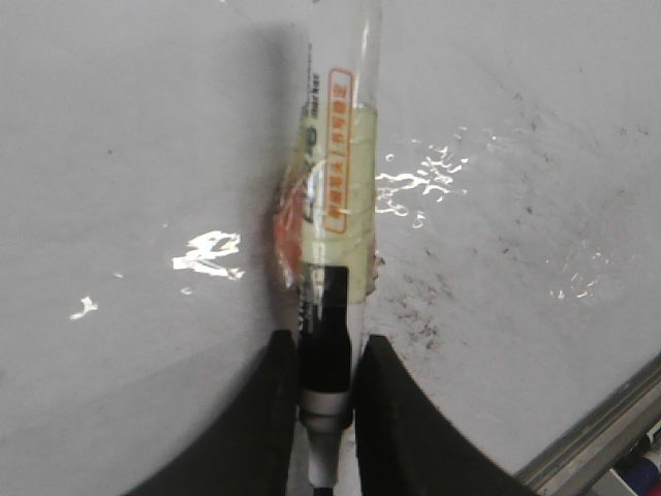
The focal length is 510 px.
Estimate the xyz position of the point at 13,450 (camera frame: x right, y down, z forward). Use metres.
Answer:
(-0.062, 0.043, 0.100)

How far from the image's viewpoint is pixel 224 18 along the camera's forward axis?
127mm

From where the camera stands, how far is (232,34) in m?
0.128

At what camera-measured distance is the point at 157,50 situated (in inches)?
4.65

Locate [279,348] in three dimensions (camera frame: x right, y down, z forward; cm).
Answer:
(-1.0, 2.4, 10.2)

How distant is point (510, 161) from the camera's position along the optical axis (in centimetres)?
17.5

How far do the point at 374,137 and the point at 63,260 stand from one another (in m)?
0.069

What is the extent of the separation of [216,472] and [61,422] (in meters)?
0.057

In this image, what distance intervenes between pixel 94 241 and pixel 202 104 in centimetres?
4.0

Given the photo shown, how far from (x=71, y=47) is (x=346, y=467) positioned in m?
0.122

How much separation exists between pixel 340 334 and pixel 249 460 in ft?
0.122

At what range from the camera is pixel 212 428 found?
0.249ft

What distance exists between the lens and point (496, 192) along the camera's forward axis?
171mm

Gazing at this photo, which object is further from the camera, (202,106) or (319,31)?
(202,106)

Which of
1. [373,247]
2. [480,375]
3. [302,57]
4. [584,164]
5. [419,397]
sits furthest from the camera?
[584,164]

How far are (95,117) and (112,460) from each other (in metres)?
0.073

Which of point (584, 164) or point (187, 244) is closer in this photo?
point (187, 244)

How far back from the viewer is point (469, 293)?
0.533ft

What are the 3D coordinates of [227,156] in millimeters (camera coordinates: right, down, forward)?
(-25, -17, 125)

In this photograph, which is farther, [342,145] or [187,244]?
[187,244]

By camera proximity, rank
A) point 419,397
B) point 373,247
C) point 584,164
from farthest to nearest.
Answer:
point 584,164, point 373,247, point 419,397

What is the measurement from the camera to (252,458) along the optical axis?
0.068 metres

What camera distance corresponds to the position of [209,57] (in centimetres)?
12.4
